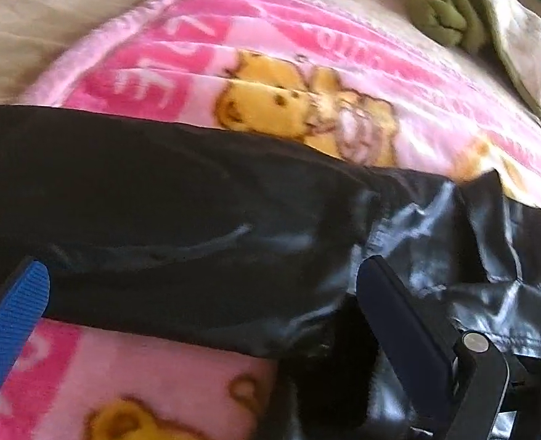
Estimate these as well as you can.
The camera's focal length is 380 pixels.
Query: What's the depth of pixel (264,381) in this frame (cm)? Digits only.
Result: 21.8
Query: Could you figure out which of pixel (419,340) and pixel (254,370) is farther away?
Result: pixel (254,370)
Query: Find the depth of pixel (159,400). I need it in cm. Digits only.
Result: 19.2
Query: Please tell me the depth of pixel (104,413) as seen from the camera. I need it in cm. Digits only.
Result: 17.6
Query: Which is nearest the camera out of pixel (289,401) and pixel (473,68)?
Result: pixel (289,401)
